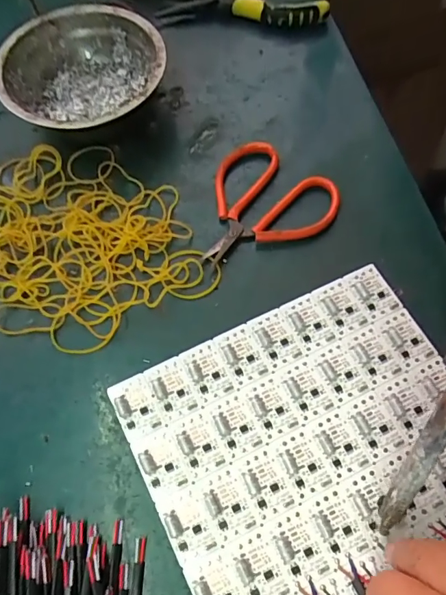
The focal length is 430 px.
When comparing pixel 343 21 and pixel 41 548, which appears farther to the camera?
pixel 343 21

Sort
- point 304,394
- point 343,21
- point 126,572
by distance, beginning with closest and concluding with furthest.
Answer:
1. point 126,572
2. point 304,394
3. point 343,21

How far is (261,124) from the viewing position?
37.8cm

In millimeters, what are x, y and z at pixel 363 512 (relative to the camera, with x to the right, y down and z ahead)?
(80, 124, 224)

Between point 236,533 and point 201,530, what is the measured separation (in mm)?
20

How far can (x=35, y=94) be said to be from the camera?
392mm

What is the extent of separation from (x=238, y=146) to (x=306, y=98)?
0.247ft

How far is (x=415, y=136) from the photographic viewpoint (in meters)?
0.96

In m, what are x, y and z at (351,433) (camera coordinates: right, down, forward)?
(0.080, 0.085, 0.251)

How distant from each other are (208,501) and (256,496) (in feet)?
0.09

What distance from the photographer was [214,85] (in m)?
0.40

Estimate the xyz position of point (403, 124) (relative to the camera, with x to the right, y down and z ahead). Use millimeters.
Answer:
(365, -333, 920)

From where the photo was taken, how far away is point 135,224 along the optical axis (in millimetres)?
336

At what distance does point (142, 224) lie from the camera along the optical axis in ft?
1.09

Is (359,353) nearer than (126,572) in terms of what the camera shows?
No

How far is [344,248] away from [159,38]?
0.696 ft

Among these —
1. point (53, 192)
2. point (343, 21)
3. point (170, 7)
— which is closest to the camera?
point (53, 192)

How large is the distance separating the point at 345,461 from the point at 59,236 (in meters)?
0.26

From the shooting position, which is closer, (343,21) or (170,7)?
(170,7)

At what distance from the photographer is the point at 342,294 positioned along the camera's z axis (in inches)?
11.87

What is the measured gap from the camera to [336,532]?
0.731 ft

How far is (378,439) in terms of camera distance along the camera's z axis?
0.813 feet

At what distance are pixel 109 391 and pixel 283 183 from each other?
206 mm
